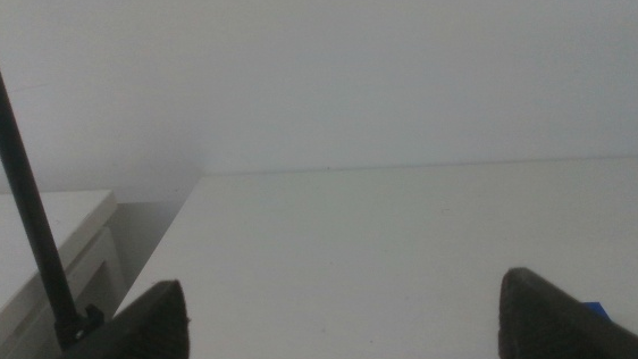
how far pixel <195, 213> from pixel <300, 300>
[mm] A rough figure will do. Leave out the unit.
215
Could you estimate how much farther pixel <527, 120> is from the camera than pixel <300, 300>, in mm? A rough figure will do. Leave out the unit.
176
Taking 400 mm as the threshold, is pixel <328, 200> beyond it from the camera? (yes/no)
Yes
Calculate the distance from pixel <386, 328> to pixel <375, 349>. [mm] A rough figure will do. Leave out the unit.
23
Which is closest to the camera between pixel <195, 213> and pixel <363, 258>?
pixel <363, 258>
